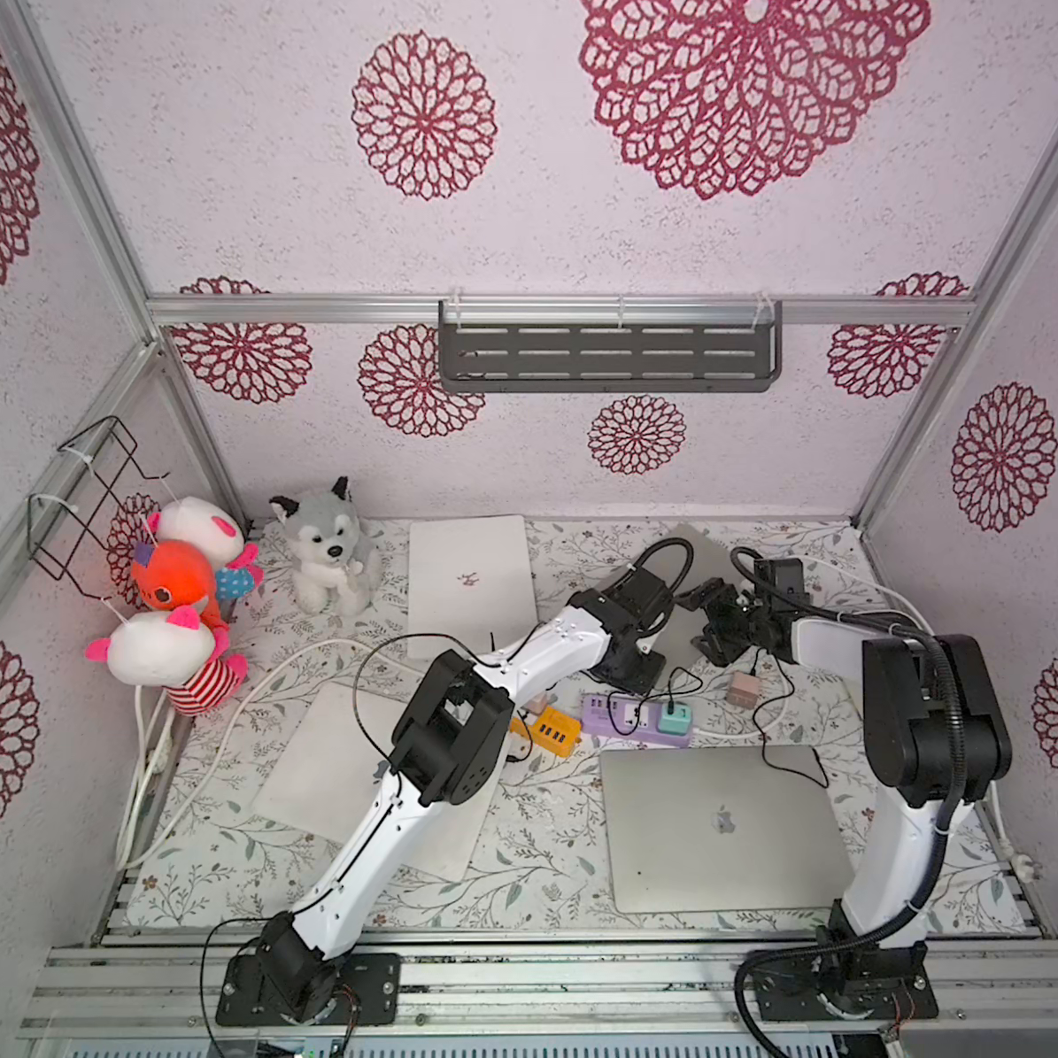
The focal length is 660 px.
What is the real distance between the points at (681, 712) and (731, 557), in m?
0.22
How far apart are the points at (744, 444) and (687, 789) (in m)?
0.61
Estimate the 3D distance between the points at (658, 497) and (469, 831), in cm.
70.5
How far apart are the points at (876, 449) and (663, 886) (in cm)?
83.4
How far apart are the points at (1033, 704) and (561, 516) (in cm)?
78.1
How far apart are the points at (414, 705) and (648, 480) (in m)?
0.74
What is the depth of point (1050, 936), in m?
0.84
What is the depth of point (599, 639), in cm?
73.4
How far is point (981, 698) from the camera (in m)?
0.56
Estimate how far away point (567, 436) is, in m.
1.14
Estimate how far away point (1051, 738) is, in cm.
85.5
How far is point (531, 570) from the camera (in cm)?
115.8
